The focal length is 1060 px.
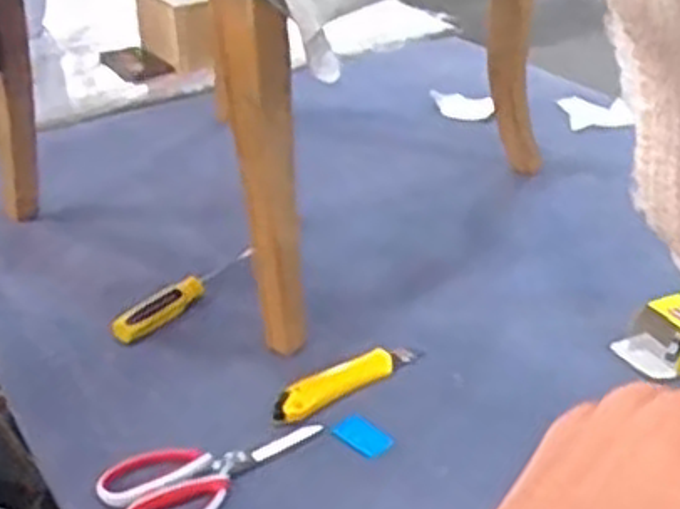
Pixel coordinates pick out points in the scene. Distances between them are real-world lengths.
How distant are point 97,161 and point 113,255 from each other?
27.4 centimetres

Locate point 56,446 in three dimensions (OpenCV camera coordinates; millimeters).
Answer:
(-253, 170, 953)

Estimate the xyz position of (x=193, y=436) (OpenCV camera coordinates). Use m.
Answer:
(-0.132, 0.163, 0.960)

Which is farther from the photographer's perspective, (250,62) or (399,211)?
(399,211)

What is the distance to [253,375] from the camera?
3.336 feet

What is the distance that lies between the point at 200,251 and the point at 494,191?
37.4 centimetres

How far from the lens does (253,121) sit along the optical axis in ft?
3.11

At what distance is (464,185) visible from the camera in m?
1.36

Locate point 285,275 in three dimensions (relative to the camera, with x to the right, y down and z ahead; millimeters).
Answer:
(-53, 20, 1020)

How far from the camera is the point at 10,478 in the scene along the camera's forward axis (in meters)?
1.33

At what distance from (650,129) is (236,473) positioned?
0.68 metres

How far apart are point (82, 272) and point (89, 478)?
1.305 feet

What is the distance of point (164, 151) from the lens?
1554 millimetres

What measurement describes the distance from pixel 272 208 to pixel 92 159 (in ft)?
2.02

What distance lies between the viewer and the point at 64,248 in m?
1.32

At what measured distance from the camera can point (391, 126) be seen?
62.51 inches

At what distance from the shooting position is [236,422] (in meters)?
0.96

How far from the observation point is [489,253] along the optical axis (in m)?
1.17

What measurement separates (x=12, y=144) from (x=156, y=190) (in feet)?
0.65
